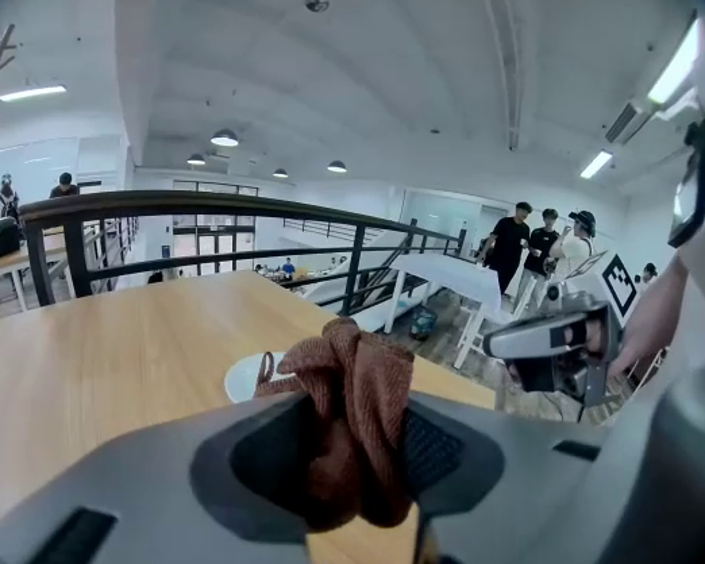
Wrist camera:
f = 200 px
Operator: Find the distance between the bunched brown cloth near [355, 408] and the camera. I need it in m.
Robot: 0.078 metres
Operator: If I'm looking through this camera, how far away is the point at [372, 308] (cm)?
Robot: 203.9 centimetres
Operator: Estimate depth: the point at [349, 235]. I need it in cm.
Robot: 611.8 centimetres
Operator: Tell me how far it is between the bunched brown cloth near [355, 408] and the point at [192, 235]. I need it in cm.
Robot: 668.3 centimetres
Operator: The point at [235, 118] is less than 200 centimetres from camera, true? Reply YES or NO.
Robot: NO
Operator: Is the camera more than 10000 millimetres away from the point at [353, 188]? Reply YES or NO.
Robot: NO
